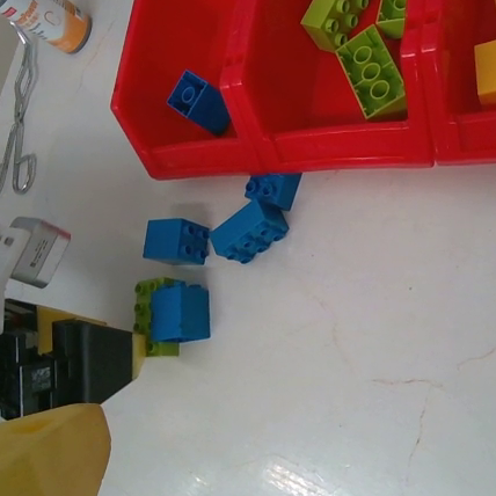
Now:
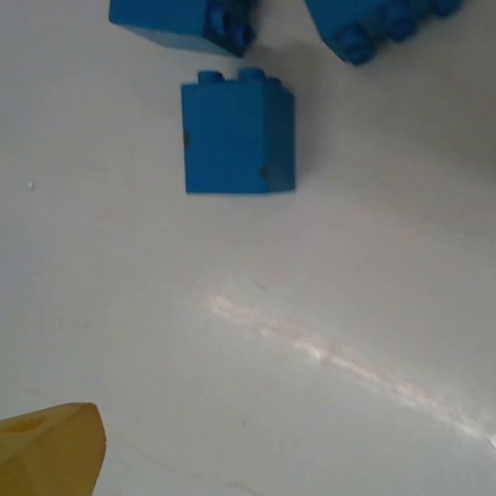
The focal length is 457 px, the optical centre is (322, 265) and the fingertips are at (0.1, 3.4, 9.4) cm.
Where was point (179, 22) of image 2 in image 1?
[168, 253]
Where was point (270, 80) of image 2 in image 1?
[190, 286]
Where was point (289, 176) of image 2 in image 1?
[204, 329]
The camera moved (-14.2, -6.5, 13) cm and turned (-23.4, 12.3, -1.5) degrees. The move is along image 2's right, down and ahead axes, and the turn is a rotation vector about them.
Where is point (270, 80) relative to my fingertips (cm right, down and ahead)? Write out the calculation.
In image 1: (190, 286)
Lens distortion: small
With the camera's turn undone = (190, 286) rotated by (23.4, -12.3, 1.5) degrees = (61, 78)
Disparity in x = 61 − 270 = -209 px
Pixels from centre = 61 − 322 = -261 px
Depth = (focal length × move right − pixels from centre × move ahead) / disparity = (457 × (-14.2) − (-261) × 13) / (-209) = (-6489.4 − (-3393)) / (-209) = -3096.4 / (-209) = 14.8 cm
Right of the camera = (x − centre x) × depth / focal length = (270 − 322) × 14.8 / 457 = -1.7 cm
Down from the camera = (y − centre y) × depth / focal length = (80 − 265) × 14.8 / 457 = -6.0 cm
Offset = (right, down, depth) − fingertips = (-1.7, -6.0, 14.8) − (0.1, 3.4, 9.4) = (-1.8, -9.4, 5.4) cm
Would closing now pinch that exact spot? no
